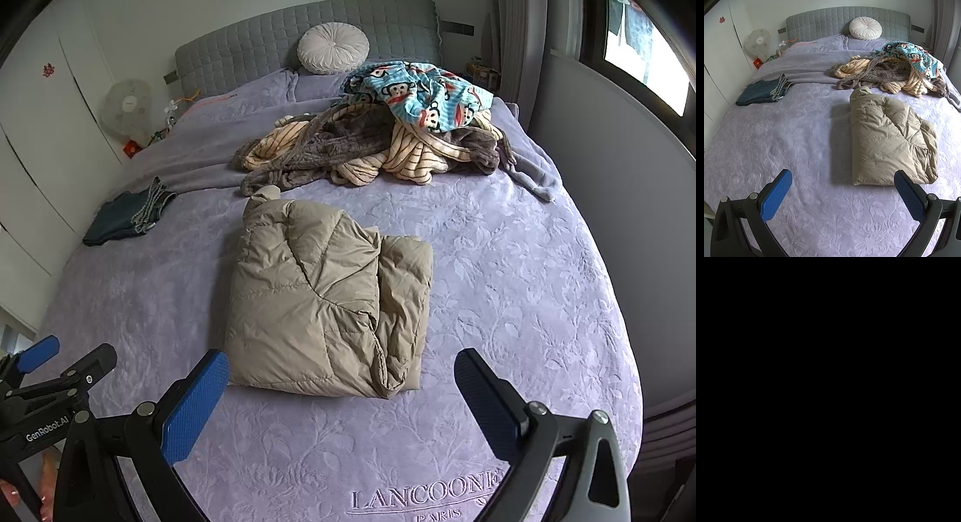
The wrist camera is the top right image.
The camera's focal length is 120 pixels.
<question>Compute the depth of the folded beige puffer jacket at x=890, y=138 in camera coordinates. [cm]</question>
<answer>31.6 centimetres</answer>
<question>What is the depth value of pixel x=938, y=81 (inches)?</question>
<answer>18.4 inches</answer>
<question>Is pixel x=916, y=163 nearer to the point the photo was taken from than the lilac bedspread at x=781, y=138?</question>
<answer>yes</answer>
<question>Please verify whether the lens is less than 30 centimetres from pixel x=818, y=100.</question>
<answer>no</answer>
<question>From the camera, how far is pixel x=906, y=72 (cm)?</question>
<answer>52.6 centimetres</answer>
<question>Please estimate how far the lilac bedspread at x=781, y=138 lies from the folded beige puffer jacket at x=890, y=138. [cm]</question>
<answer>41.7 centimetres</answer>
